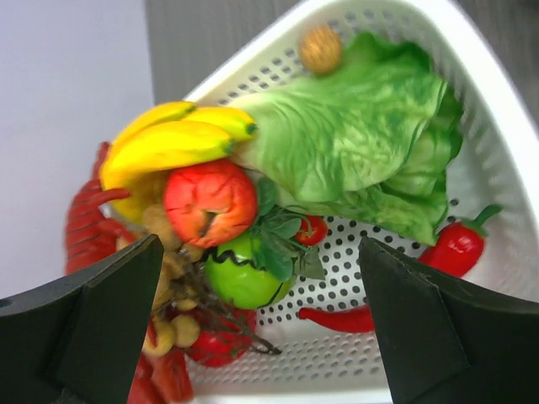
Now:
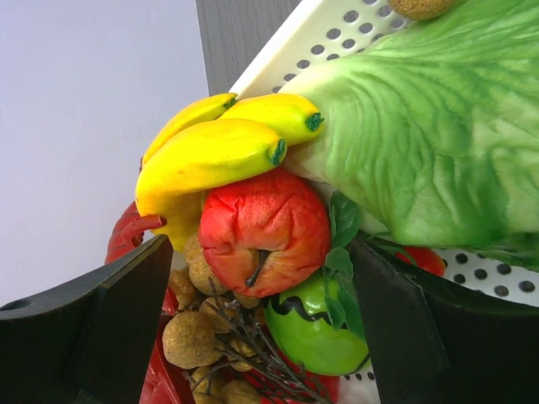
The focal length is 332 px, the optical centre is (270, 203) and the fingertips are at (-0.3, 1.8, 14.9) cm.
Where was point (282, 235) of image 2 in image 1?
[226, 202]
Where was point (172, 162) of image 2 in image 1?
[151, 147]
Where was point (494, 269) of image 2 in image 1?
[348, 224]
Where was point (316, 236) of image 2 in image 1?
[248, 204]
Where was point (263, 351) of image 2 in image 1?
[204, 291]
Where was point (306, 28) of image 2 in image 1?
[247, 65]
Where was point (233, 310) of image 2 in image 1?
[185, 257]
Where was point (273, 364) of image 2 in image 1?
[211, 301]
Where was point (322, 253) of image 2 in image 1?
[252, 216]
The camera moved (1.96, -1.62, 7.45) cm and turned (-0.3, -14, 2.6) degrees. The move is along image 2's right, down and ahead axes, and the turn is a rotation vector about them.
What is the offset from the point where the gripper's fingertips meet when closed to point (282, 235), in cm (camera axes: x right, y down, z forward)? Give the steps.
Match in image 1: (226, 202)
Lens distortion: small
With the camera's turn undone = (226, 202) rotated by (0.3, 14, -2.6) degrees = (307, 200)
Parallax in y = 200 - 235 = -35 px
Pixels from centre = 200 - 203 = -3 px
Depth = (focal length × move down - pixels from centre × move ahead) / parallax = (332 × (-1.62) - (-3) × 7.45) / (-35) = (-537.84 - (-22.35)) / (-35) = -515.49 / (-35) = 14.7 cm
Right of the camera = (x - centre x) × depth / focal length = (282 - 270) × 14.7 / 332 = 0.5 cm
Down from the camera = (y - centre y) × depth / focal length = (235 - 203) × 14.7 / 332 = 1.4 cm
Offset = (right, down, depth) - fingertips = (0.5, 1.4, 14.7) - (-0.3, 1.8, 14.9) = (0.8, -0.4, -0.2) cm
Between the fingers? yes
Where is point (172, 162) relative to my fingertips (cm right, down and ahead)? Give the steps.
Match in image 1: (151, 147)
Lens distortion: small
With the camera's turn undone = (151, 147) rotated by (0.3, 14, -2.6) degrees = (234, 152)
Parallax in x = 234 - 172 = 62 px
Pixels from centre = 234 - 270 = -36 px
Depth = (focal length × move right - pixels from centre × move ahead) / parallax = (332 × 1.96 - (-36) × 7.45) / 62 = (650.72 - (-268.2)) / 62 = 918.92 / 62 = 14.8 cm
Right of the camera = (x - centre x) × depth / focal length = (172 - 270) × 14.8 / 332 = -4.4 cm
Down from the camera = (y - centre y) × depth / focal length = (162 - 203) × 14.8 / 332 = -1.8 cm
Offset = (right, down, depth) - fingertips = (-4.4, -1.8, 14.8) - (-0.3, 1.8, 14.9) = (-4.1, -3.6, -0.1) cm
Between the fingers? no
